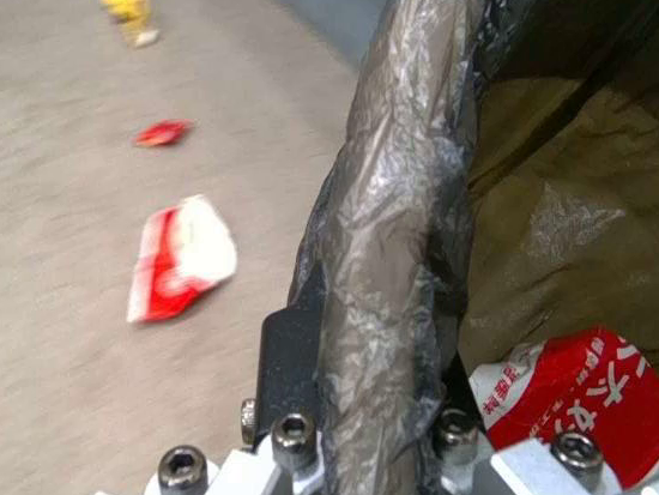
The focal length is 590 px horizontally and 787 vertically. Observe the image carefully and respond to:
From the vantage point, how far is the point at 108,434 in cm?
52.4

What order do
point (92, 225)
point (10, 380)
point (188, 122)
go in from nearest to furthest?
1. point (10, 380)
2. point (92, 225)
3. point (188, 122)

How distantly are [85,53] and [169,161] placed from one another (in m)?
0.29

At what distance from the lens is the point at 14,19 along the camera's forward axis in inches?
39.28

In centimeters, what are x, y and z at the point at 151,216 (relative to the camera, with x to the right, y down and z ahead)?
(-21.8, -2.8, 70.2)

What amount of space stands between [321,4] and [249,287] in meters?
0.45

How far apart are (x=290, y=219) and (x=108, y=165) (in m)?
0.25

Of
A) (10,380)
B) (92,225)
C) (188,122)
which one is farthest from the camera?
(188,122)

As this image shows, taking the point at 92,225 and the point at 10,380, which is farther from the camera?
the point at 92,225

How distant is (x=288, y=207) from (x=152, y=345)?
234 mm

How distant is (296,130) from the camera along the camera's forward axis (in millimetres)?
854

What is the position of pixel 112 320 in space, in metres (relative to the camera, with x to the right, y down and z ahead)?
(-0.229, 0.058, 0.602)

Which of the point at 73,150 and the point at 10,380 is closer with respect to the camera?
the point at 10,380

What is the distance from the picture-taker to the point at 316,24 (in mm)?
996

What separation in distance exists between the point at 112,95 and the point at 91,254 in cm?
27.3

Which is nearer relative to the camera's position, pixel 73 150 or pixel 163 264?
pixel 163 264

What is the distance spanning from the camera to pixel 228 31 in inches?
39.45

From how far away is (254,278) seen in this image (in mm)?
658

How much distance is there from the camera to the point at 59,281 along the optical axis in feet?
2.08

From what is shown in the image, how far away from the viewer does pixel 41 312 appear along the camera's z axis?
60.5 cm

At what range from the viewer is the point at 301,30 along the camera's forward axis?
3.325ft

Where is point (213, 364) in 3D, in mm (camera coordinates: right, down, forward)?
(-117, 88, 581)

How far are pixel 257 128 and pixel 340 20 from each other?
208 mm
